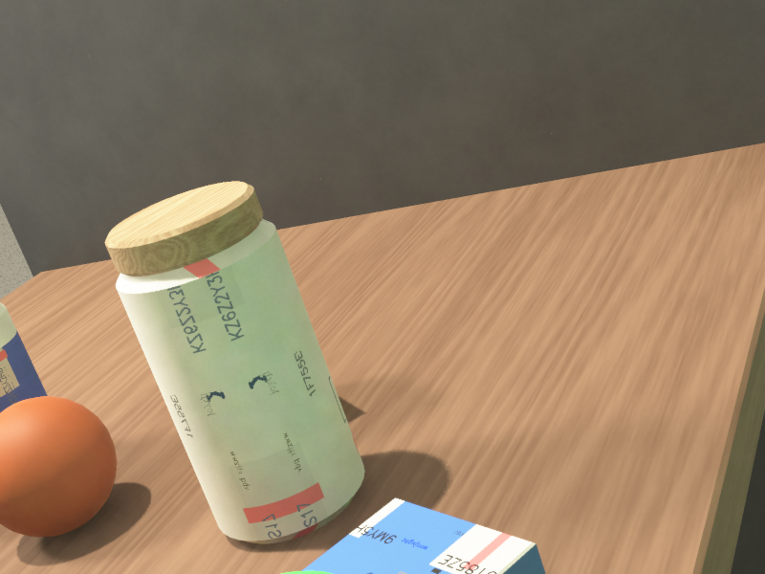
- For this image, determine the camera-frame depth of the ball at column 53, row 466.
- That's 51.6 centimeters.
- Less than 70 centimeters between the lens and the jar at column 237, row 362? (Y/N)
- Y.
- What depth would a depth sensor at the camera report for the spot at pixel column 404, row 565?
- The depth is 38.1 centimeters.
